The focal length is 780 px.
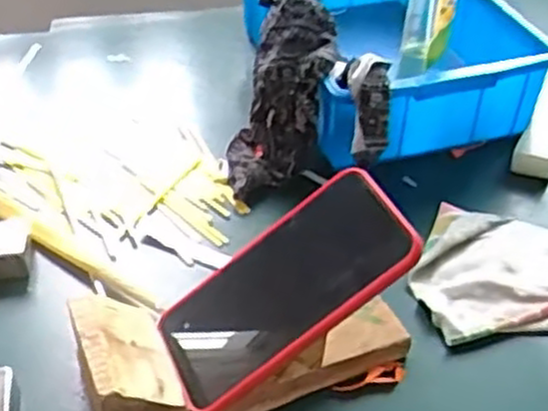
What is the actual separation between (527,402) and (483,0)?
393mm

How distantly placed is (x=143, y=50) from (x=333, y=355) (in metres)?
0.446

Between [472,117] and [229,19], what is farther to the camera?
[229,19]

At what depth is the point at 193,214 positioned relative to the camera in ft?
2.039

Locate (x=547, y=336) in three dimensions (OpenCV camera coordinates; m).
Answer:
(0.183, 0.088, 0.540)

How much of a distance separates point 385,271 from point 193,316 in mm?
128

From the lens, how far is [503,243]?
0.590 m

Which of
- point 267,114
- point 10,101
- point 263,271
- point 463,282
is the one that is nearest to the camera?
point 263,271

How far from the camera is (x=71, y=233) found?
0.590m

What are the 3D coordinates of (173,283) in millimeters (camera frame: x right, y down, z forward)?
(-73, 57, 563)

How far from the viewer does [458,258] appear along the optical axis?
0.581 meters

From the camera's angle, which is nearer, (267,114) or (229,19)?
(267,114)

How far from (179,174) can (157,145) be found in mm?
50

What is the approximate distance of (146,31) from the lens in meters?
0.839

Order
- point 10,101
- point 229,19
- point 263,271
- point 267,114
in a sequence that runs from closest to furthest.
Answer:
point 263,271, point 267,114, point 10,101, point 229,19

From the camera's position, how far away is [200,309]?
0.489 meters

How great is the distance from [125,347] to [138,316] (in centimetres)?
3.0

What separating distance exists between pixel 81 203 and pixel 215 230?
0.370ft

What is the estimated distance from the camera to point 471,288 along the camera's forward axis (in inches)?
21.92

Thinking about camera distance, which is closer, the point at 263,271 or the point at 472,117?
the point at 263,271

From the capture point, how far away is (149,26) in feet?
2.779

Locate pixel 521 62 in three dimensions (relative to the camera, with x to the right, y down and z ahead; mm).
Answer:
(201, -117, 654)

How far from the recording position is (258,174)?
641 mm
